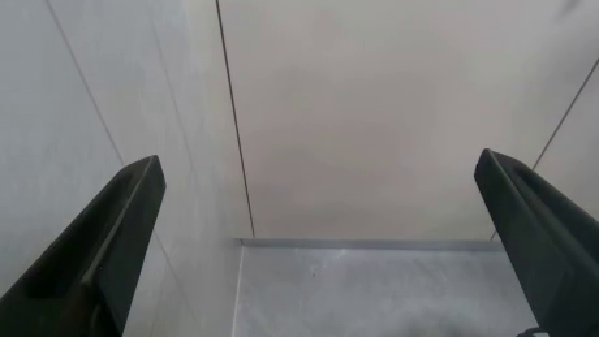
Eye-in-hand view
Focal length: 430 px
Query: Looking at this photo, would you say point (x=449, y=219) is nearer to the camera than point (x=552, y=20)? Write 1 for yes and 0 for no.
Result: 0
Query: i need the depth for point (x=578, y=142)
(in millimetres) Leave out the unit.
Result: 547
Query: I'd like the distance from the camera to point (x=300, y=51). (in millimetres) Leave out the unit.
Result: 427
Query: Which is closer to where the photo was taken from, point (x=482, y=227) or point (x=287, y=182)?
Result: point (x=287, y=182)
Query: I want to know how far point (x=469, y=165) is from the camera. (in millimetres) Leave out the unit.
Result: 570
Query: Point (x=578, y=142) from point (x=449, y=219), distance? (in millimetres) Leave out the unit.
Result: 199
